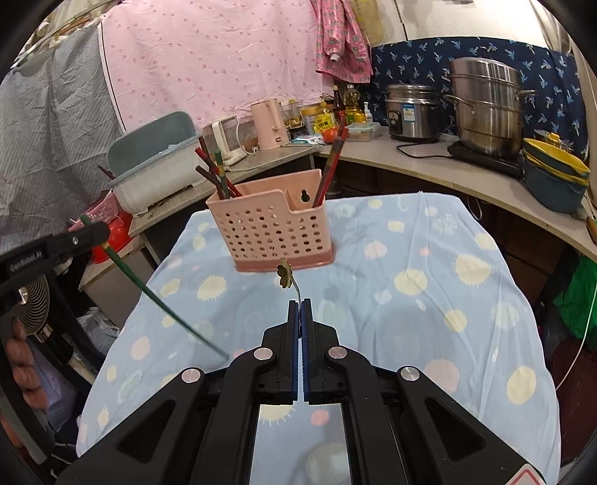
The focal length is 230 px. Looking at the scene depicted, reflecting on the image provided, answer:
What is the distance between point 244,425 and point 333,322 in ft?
0.852

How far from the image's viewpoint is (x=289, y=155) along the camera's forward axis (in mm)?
844

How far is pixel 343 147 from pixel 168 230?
0.771 m

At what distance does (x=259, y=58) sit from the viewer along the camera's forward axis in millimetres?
881

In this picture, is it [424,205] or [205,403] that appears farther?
[424,205]

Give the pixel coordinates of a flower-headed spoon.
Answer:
[286,274]

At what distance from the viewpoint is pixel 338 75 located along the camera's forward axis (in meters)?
1.032

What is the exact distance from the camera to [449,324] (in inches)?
9.32

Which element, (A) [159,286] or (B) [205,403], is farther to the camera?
(A) [159,286]

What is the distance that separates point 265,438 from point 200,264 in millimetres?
380

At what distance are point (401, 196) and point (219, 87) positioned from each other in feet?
3.192

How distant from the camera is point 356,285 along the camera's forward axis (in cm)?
33.4

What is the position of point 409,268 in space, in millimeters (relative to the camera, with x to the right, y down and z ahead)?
(169, 26, 330)

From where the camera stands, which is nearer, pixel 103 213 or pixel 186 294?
pixel 186 294

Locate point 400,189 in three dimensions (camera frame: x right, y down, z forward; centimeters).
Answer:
(34.7, -21.3, 73.2)

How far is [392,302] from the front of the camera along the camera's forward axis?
29.2 cm

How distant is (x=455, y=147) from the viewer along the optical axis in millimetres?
591

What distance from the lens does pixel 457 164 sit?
580 millimetres
